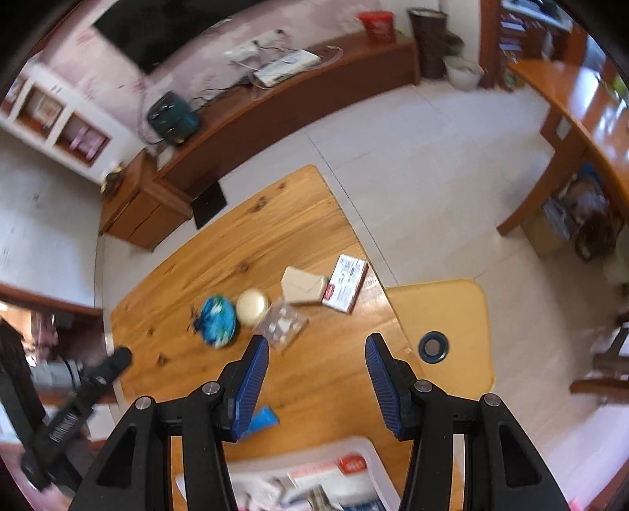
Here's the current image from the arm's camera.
<question>Can you tell how far the point at (282, 197) is from the camera, in centimeters? Answer in JSON.</question>
<answer>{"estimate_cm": 37.3}</answer>
<question>What's the camera's distance to the yellow stool located at (444, 334), in centimeters? Answer in JSON.</question>
<answer>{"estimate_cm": 44.5}</answer>
<question>Quick one: the tray located at (303, 458) nearer the lens than the pouch located at (217, 321)? Answer in JSON.</question>
<answer>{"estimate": true}</answer>
<question>Less than 3 cm from the camera: is that where the point at (401, 433) is? Answer in JSON.</question>
<answer>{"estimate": false}</answer>
<question>For this image, determine the depth of the point at (445, 359). Measure in centimeters. Answer in JSON.</question>
<answer>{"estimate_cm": 43.2}</answer>
<question>Judging from the image, how far is the point at (122, 203) from the yellow stool located at (444, 334), in centimeters? Answer in JSON.</question>
<answer>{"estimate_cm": 151.6}</answer>
<question>Next: the point at (286, 443) or the point at (189, 349), which is closer to the camera? Answer in JSON.</question>
<answer>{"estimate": "point at (286, 443)"}</answer>
